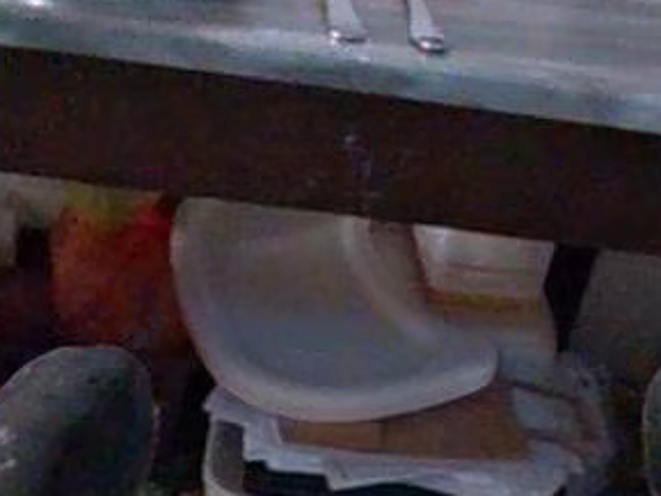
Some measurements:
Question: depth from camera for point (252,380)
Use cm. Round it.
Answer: It's roughly 88 cm from the lens.

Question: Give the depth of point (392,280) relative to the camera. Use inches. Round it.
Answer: The camera is 41 in from point (392,280).

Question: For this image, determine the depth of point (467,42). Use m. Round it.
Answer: I'd say 0.49 m.

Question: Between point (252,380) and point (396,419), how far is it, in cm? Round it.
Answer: I'd say 15 cm.

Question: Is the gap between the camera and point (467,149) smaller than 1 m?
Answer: Yes.

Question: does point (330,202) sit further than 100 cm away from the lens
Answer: No.

